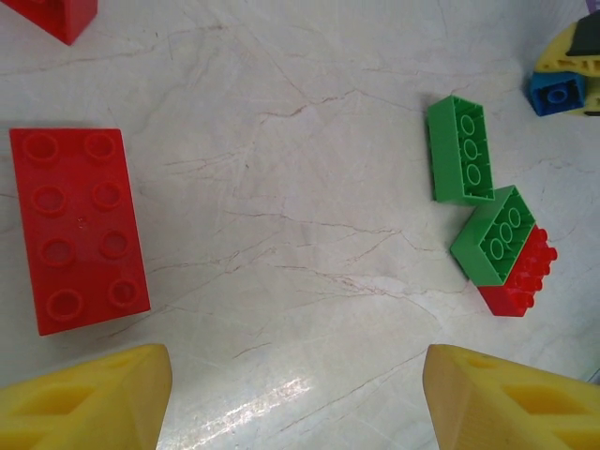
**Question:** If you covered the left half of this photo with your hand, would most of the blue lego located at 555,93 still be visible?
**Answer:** yes

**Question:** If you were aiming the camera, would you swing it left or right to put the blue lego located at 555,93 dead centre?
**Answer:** right

